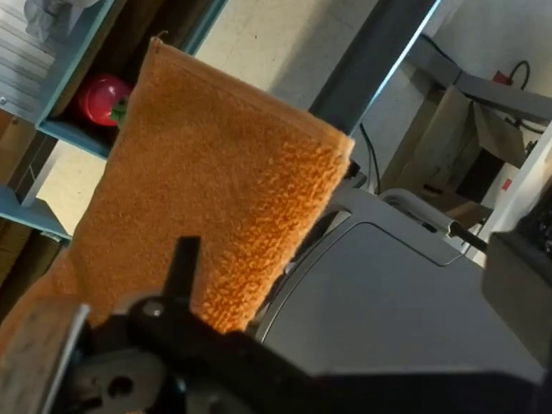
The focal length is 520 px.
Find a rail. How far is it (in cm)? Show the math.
Location: (391, 36)
Opposite edges: (370, 14), (414, 43)
Span in pixels = √((414 - 370)² + (43 - 14)²) = 53 px
Real span ≈ 2.1 cm
Distance from the camera = focal length × real span / span in pixels = 520 × 2.1 / 53 = 20.6 cm
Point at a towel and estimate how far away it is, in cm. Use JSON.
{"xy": [208, 164], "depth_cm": 22.4}
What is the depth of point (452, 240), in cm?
108.1
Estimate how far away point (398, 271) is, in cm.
92.1
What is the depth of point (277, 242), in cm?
20.8
